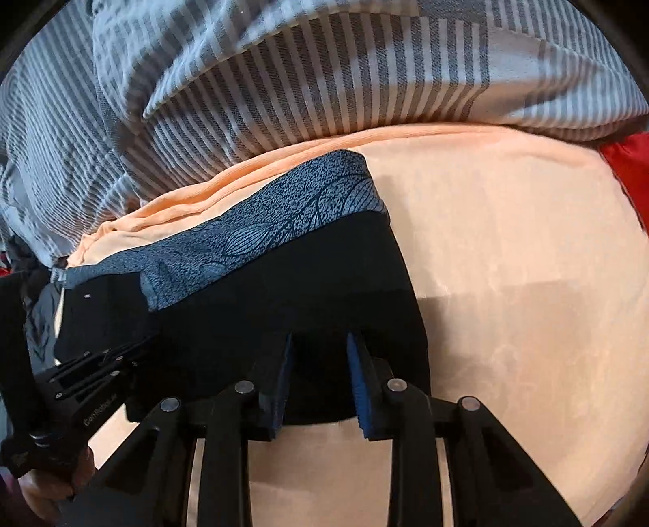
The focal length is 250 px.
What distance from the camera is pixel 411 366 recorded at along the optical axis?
108 mm

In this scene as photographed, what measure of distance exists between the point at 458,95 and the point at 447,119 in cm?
3.9

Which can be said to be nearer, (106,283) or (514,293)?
(514,293)

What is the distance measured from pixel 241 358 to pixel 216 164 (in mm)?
210

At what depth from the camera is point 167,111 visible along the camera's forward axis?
16.2cm

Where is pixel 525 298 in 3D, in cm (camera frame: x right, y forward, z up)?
(14.0, 12.6, -1.5)

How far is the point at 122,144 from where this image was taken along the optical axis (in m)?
0.185

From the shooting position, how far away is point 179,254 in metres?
0.184

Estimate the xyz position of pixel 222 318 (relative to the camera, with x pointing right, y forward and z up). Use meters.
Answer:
(-0.062, 0.153, -0.028)

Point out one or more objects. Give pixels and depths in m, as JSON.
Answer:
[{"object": "peach sheet", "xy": [527, 283], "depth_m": 0.128}, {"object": "pants", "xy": [283, 291], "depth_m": 0.135}]

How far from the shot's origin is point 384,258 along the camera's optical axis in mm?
125

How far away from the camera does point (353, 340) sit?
106mm

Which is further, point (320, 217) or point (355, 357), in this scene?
point (320, 217)

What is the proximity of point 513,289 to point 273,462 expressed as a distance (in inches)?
8.19

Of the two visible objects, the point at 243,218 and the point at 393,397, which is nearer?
the point at 393,397

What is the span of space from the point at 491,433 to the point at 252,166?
274 millimetres

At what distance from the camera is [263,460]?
145mm

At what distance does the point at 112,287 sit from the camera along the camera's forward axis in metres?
0.252
